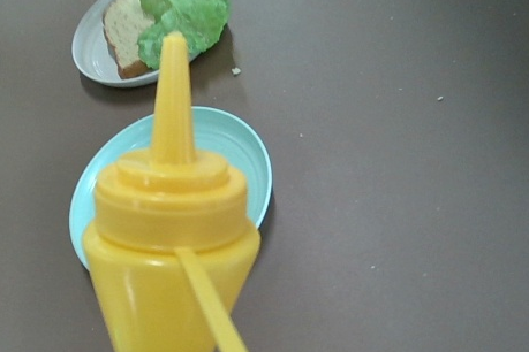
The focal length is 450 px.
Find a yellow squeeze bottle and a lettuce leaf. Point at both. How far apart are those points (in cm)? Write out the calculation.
Yellow squeeze bottle: at (171, 194), depth ≈ 10.3 cm
Lettuce leaf: at (191, 9), depth ≈ 48.3 cm
Gap in the image plane ≈ 23.8 cm
Depth gap = 48.3 − 10.3 = 38.0 cm
Total distance = √(gap in the image plane² + depth gap²) = √(23.8² + 38.0²) = 44.8 cm
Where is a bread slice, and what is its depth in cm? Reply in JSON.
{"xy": [125, 18], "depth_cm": 55.7}
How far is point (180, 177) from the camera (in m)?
0.103
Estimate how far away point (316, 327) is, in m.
0.338
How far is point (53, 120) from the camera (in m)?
0.547
